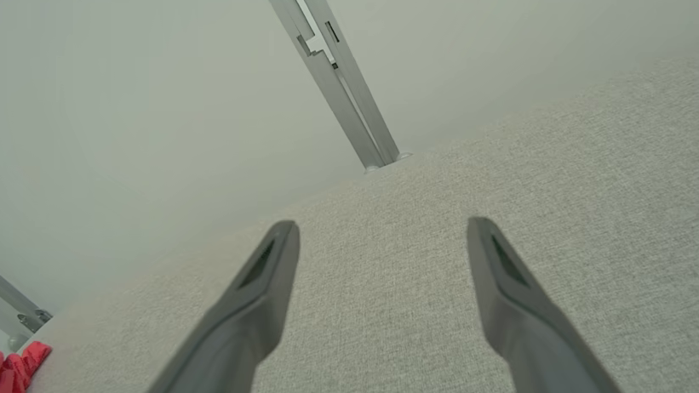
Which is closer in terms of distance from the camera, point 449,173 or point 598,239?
point 598,239

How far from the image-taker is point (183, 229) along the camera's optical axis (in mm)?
929

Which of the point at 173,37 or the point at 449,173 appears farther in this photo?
the point at 173,37

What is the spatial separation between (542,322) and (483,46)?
0.671m

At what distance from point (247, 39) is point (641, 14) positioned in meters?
0.619

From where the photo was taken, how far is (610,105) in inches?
14.01

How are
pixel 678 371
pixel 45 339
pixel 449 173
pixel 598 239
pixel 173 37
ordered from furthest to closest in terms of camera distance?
pixel 173 37
pixel 45 339
pixel 449 173
pixel 598 239
pixel 678 371

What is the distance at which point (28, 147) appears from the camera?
33.69 inches

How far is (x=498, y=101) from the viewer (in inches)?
27.97

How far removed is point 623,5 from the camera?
2.002 ft

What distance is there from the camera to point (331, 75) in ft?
2.361

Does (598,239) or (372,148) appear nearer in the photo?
(598,239)

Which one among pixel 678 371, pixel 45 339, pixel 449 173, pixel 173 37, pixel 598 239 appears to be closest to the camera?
pixel 678 371

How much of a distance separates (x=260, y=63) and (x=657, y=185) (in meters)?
0.619

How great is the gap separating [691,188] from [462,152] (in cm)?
20.2

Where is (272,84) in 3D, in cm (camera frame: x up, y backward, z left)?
(19.5, -73.7, 13.4)

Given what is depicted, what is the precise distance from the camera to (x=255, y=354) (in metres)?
0.082

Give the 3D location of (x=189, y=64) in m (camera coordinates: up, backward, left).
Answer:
(0.228, -0.732, 0.274)

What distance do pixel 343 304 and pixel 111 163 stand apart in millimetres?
742

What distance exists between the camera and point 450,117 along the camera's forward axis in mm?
738

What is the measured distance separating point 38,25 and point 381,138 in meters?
0.621

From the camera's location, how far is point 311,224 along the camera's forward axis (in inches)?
17.09

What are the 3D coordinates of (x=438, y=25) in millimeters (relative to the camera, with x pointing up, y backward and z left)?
(270, -658, -142)
